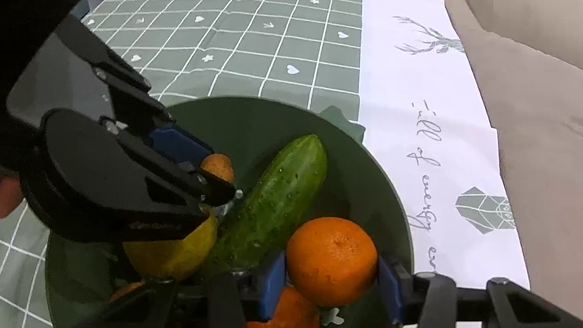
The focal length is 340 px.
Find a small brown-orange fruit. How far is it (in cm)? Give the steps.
Position in the image: (218, 165)
Edges: (204, 158), (234, 172)
Apparent span = √((234 - 204)² + (172 - 158)²) = 33 px
True span ≈ 2.1 cm
Depth = focal length × true span / apparent span = 340 × 2.1 / 33 = 21.6 cm
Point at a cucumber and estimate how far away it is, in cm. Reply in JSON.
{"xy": [270, 204], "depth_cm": 19.0}
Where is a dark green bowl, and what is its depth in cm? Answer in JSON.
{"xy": [257, 118], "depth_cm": 21.5}
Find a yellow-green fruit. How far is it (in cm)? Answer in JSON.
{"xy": [175, 253], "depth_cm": 17.2}
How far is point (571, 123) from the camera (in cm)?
37.8
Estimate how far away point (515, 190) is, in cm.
30.4
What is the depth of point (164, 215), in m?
0.112
